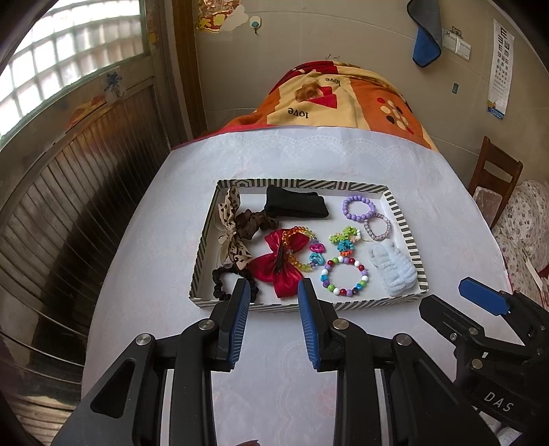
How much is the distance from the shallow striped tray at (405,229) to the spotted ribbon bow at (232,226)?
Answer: The distance is about 28.9 cm.
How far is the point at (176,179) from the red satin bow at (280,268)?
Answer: Around 30.8 cm, point to point.
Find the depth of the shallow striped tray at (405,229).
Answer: Somewhere near 31.1 cm.
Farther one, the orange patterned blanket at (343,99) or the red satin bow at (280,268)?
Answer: the orange patterned blanket
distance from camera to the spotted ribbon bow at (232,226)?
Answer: I'd say 32.1 cm.
